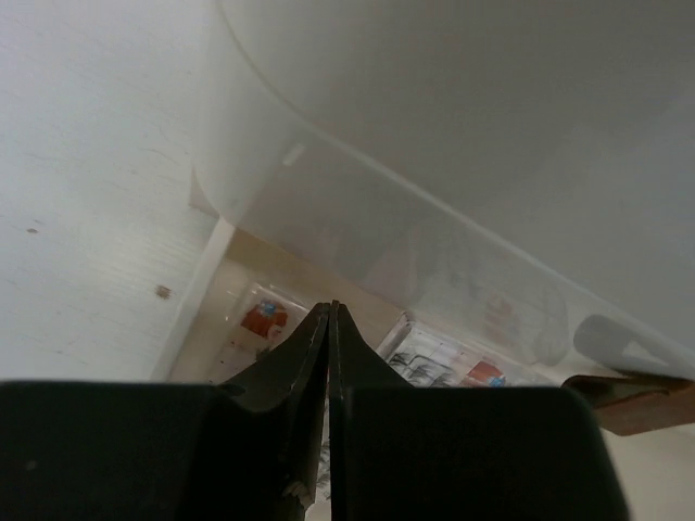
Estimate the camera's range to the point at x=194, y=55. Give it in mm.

199 mm

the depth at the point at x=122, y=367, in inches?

6.9 in

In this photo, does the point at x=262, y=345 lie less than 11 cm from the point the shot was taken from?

No

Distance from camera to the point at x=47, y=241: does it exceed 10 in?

No

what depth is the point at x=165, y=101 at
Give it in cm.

19.2 cm

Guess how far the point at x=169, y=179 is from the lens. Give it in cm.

18.9 cm

